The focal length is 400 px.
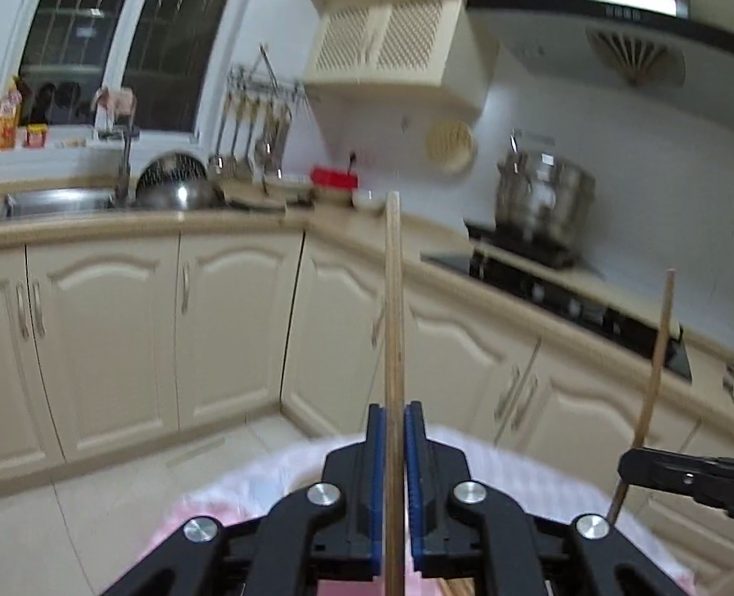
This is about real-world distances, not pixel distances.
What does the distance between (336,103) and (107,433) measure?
5.650ft

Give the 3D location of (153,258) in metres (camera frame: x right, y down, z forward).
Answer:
(-0.560, -0.109, 0.927)

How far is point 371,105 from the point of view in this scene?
176.6 cm

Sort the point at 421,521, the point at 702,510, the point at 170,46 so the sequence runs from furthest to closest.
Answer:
the point at 170,46 → the point at 702,510 → the point at 421,521

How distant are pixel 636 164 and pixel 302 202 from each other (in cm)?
125.4

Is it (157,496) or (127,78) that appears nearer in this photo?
(157,496)

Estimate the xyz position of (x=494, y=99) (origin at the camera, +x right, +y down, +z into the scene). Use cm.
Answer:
(48.5, -78.6, 135.7)

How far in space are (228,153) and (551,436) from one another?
5.127 feet

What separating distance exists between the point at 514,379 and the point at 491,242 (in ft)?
1.23

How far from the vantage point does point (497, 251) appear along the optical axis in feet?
3.23

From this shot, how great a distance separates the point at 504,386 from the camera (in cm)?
86.3

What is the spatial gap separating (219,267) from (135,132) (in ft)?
1.97

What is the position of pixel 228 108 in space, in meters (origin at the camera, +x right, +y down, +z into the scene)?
(-0.586, -0.789, 1.447)

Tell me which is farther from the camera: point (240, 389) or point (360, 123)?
point (360, 123)

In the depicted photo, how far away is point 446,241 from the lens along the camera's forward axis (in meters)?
1.41

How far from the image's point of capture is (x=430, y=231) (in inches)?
62.11

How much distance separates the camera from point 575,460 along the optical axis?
2.452 ft

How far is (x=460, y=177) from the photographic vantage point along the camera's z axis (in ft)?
4.95

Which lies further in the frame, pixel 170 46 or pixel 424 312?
pixel 170 46

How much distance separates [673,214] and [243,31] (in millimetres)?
1762

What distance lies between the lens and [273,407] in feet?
4.92

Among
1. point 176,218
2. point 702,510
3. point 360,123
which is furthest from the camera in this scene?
point 360,123

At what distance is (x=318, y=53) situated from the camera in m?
1.54
